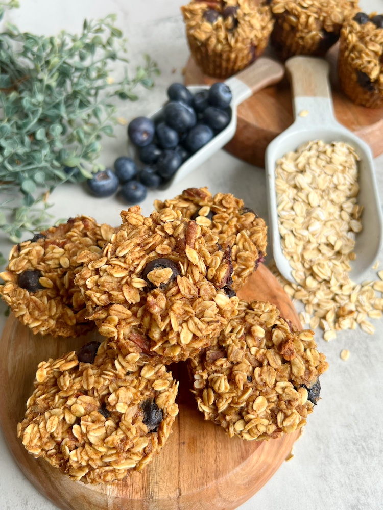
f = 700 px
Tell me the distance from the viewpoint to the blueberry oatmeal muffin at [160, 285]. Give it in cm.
Close to 30.4 cm.
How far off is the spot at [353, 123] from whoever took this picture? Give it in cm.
43.9 cm, roughly.
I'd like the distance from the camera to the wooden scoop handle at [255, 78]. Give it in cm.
The depth is 44.2 cm.
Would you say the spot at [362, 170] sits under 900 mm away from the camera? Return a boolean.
True
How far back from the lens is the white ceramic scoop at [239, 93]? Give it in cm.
Its depth is about 43.6 cm.
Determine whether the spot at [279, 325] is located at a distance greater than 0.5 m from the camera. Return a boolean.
False
